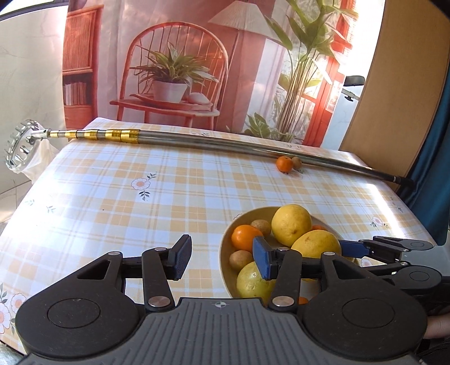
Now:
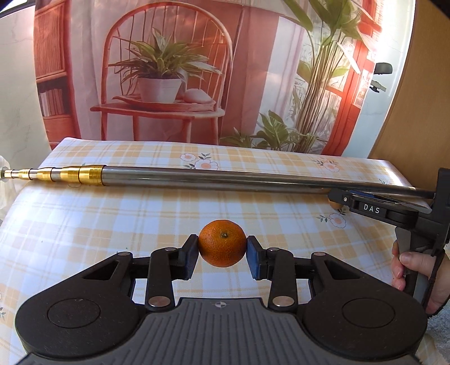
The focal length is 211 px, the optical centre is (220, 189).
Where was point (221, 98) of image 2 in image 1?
[217, 102]
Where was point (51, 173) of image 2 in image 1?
[97, 132]
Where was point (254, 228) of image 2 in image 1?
[237, 170]
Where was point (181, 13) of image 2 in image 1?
[191, 32]
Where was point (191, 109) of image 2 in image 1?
[193, 109]
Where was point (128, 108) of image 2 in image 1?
[142, 104]
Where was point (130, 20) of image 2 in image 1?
[151, 34]
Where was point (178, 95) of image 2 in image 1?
[183, 97]
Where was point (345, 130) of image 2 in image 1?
[318, 131]
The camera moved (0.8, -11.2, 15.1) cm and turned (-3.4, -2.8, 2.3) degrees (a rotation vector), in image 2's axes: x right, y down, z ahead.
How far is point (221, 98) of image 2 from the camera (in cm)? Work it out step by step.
Match in image 1: (217, 102)
Lens distortion: too large to triangulate
Depth by eye: about 62.7 cm
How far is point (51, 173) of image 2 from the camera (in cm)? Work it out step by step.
Match in image 1: (97, 132)
Lens distortion: too large to triangulate
Depth by eye: about 25.1 cm
